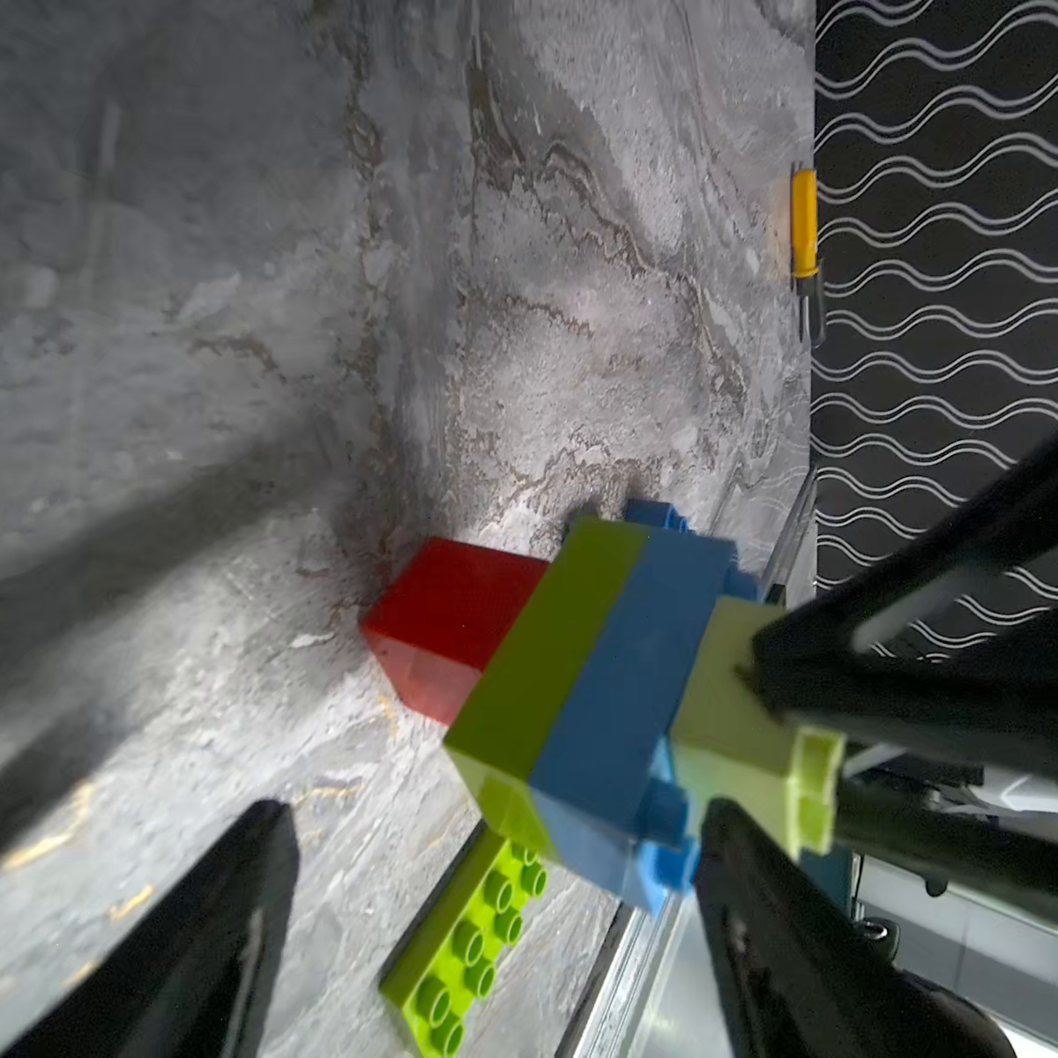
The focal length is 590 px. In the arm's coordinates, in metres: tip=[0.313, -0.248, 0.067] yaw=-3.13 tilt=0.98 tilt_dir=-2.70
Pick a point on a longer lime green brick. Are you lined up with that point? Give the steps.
Longer lime green brick: at (767, 762)
Spot straight below the gripper: (283, 727)
Offset right in the picture ≈ 0.027 m
Offset up in the picture ≈ 0.011 m (measured parallel to the ground, though from here the point appears below the landing spot)
Picture right, in the arm's axes = (cos(yaw), sin(yaw)) = (cos(-3.13), sin(-3.13)) = (-1.000, -0.012)
Picture up, in the arm's axes = (-sin(yaw), cos(yaw)) = (0.012, -1.000)
Move = offset right × picture right + offset up × picture up = 0.027 × (-1.000, -0.012) + 0.011 × (0.012, -1.000) = (-0.027, -0.011) m
Target = tip + move = (0.313, -0.248) + (-0.027, -0.011) = (0.286, -0.259) m
Length of the move = √((-0.027)² + (-0.011)²) = 0.029 m
Lined up (within 0.02 m)? 0.029 ≥ 0.02, so no
